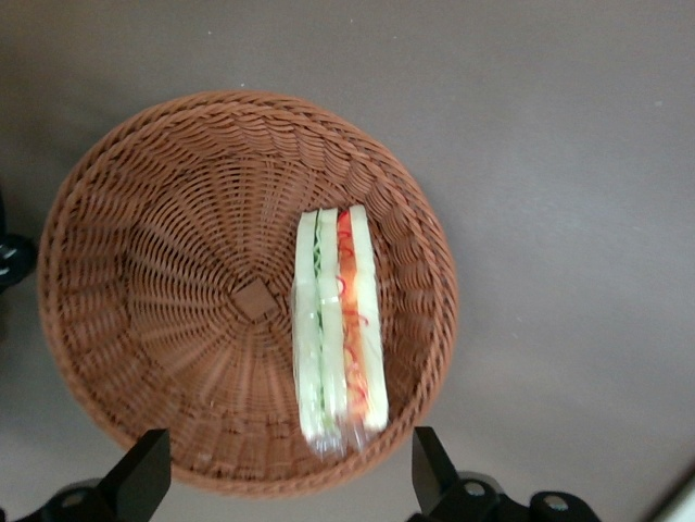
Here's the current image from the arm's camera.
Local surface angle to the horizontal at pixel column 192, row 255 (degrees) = 4
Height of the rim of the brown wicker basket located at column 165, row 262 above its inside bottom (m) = 0.041
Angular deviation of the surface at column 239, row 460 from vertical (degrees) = 43
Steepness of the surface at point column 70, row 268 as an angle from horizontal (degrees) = 49
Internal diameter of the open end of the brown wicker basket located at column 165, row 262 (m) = 0.273
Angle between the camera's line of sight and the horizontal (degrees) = 79
